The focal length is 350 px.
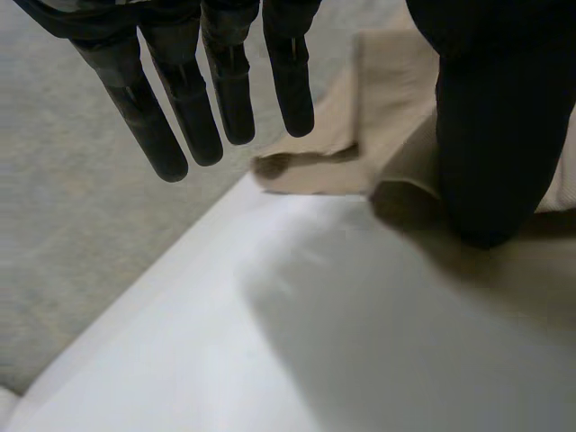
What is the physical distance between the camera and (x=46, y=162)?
45.5cm

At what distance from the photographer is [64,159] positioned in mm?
462

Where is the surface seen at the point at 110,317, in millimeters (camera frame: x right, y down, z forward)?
(-233, 128, 457)

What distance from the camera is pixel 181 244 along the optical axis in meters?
0.49

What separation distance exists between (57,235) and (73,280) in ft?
0.22

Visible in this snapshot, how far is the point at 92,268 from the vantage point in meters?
0.49

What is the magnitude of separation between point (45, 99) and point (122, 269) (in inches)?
9.59

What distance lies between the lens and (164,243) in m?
0.52

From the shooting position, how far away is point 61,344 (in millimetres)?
493

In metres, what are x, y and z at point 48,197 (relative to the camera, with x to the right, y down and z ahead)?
(-0.318, -0.028, 0.462)

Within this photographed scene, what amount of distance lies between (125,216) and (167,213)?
5.7 cm

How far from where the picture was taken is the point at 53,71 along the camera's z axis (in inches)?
17.41

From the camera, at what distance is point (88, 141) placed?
468 mm

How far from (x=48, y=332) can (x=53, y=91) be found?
0.33m

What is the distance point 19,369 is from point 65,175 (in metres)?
0.28

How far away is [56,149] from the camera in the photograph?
457 millimetres

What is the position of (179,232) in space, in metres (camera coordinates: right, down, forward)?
(-0.163, 0.020, 0.527)

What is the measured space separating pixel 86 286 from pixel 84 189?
13.7cm
